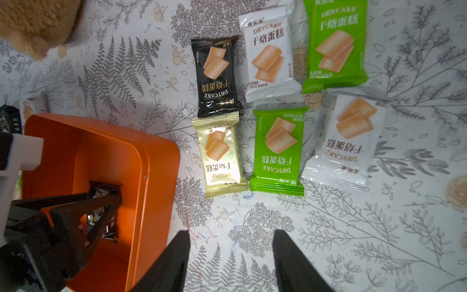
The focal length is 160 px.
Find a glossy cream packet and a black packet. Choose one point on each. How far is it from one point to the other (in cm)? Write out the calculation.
Glossy cream packet: at (219, 154), depth ≈ 17.6 cm
Black packet: at (219, 101), depth ≈ 17.4 cm
Difference across the image ≈ 5.2 cm
Depth difference = 17.6 − 17.4 = 0.2 cm
Straight-line distance = √(difference across the image² + depth difference²) = √(5.2² + 0.2²) = 5.2 cm
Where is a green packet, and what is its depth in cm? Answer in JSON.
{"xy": [336, 17], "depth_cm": 14.1}
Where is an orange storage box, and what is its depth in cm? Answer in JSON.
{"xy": [93, 149], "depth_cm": 24.7}
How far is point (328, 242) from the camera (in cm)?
16.7
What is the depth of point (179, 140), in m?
0.21
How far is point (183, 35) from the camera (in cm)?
19.8
